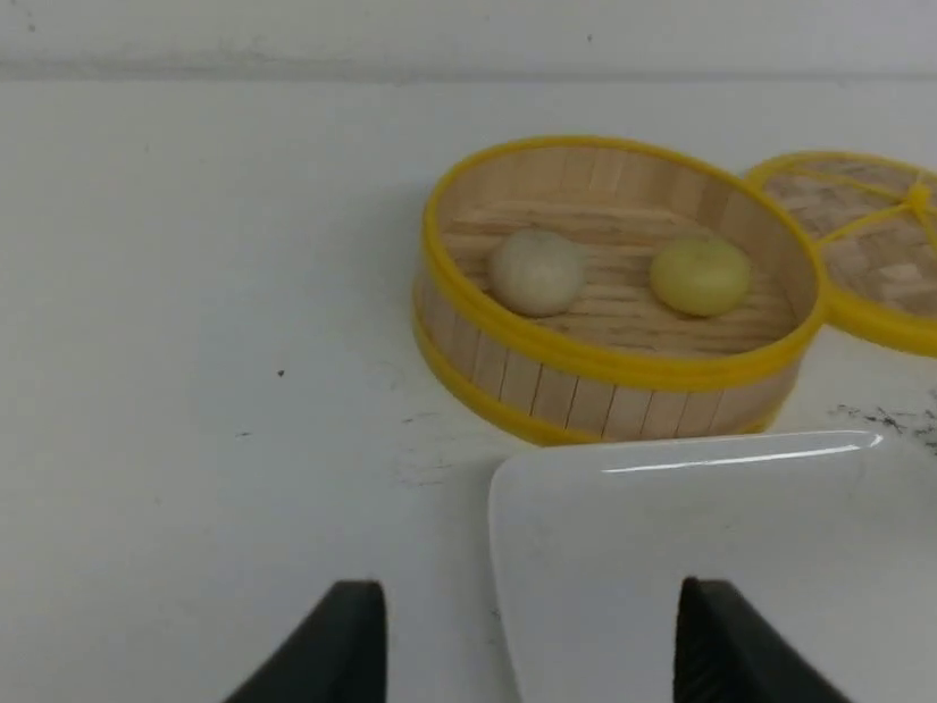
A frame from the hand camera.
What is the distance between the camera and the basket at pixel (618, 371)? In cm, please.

48.4 centimetres or so.

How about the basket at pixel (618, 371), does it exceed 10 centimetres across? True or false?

true

